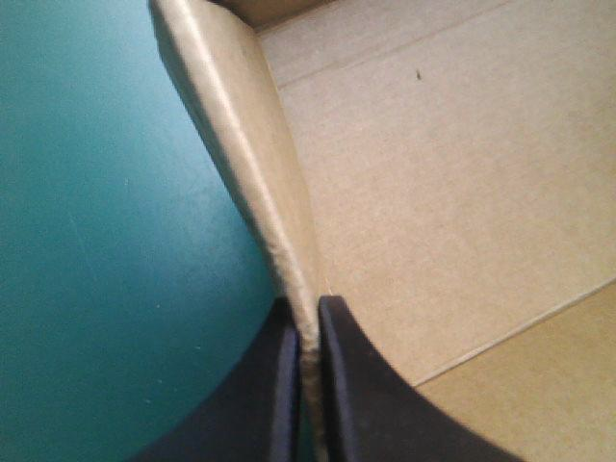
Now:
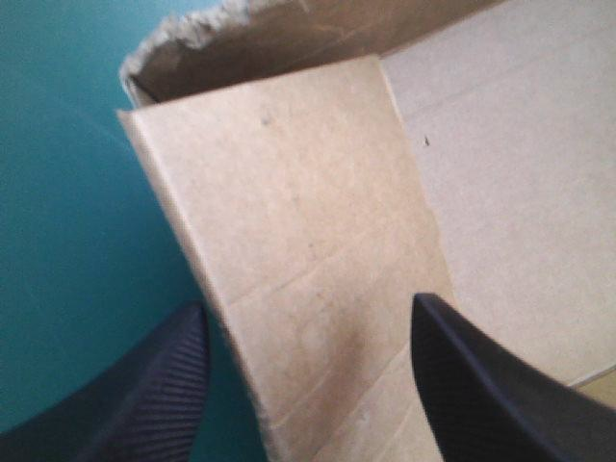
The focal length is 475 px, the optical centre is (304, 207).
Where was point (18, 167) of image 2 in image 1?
[77, 129]
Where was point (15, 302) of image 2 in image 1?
[61, 216]
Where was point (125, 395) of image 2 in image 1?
on the gripper
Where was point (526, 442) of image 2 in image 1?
on the gripper
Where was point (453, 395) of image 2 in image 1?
on the gripper
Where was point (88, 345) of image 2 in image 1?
[106, 248]
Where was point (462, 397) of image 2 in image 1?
on the gripper
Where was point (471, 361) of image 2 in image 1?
on the gripper
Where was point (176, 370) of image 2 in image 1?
on the gripper
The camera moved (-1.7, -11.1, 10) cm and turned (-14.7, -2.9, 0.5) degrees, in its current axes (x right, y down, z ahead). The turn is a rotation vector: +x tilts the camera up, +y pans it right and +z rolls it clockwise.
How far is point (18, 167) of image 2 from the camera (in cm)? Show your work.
In image 1: (77, 129)
Lens distortion: small
With the camera's turn undone = (77, 129) rotated by (14.7, 2.9, -0.5) degrees = (88, 1)
Disparity in y = 1 − 167 = -166 px
Pixels from centre = 1 − 207 = -206 px
Depth = (focal length × move down − pixels from centre × move ahead) ÷ disparity = (475 × (-11.1) − (-206) × 10) ÷ (-166) = (-5272.5 − (-2060)) ÷ (-166) = -3212.5 ÷ (-166) = 19.4 cm
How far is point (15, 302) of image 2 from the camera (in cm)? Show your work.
In image 1: (61, 216)
Lens distortion: small
With the camera's turn undone = (61, 216) rotated by (14.7, 2.9, -0.5) degrees = (84, 95)
Disparity in y = 95 − 302 = -207 px
Pixels from centre = 95 − 207 = -112 px
Depth = (focal length × move down − pixels from centre × move ahead) ÷ disparity = (475 × (-11.1) − (-112) × 10) ÷ (-207) = (-5272.5 − (-1120)) ÷ (-207) = -4152.5 ÷ (-207) = 20.1 cm
